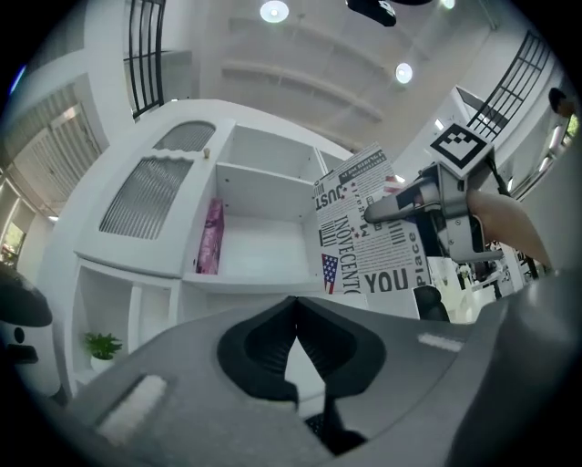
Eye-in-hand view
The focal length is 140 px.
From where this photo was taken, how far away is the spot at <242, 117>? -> 1187 mm
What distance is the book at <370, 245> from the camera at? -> 193 mm
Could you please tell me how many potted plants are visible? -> One potted plant.
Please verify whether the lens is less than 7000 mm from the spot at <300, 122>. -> Yes
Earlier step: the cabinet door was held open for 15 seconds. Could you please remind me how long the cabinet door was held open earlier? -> The cabinet door was held open for 15 seconds.
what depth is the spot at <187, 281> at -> 206 mm
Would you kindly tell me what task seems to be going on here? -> Someone seems to be using hand-held grippers to move a newspaper-print item into or out of a white cabinet.
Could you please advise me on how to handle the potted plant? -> Hold it gently by its pot and keep it upright so the leaves aren't damaged.
